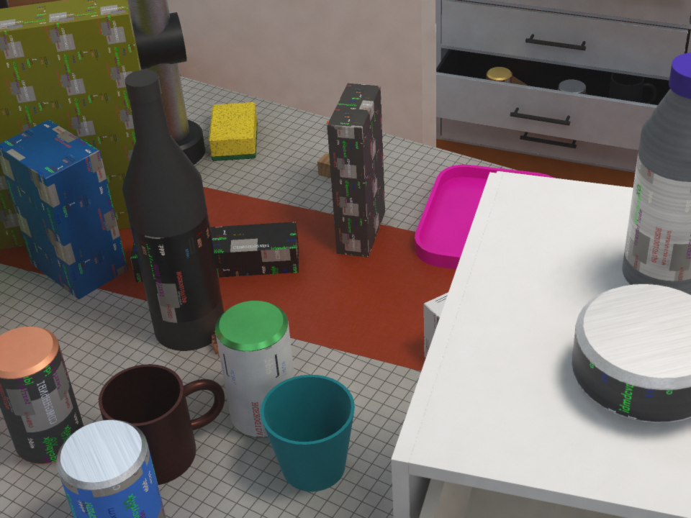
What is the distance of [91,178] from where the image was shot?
3.748 ft

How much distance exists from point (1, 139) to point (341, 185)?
37.6 cm

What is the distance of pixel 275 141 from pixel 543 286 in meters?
0.788

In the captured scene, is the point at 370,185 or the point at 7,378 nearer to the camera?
the point at 7,378

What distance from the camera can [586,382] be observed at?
0.610 metres

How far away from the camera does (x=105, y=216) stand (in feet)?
3.867

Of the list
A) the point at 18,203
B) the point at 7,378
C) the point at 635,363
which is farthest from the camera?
the point at 18,203

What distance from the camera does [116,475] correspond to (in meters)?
0.864

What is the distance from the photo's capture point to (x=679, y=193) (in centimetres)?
62.9

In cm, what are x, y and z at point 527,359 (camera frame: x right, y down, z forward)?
(10.8, 6.0, 64.5)

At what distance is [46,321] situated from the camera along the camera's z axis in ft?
3.863

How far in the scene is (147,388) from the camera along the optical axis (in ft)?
3.340

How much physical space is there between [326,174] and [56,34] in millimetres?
381

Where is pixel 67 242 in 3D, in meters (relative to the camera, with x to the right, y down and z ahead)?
(-0.295, -0.018, 1.155)

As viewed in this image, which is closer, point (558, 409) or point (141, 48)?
point (558, 409)

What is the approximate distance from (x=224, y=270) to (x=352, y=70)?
1.309 metres

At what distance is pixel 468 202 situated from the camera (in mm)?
1299

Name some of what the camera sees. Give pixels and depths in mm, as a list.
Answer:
- box [63, 207]: 1132 mm
- can [36, 393]: 961 mm
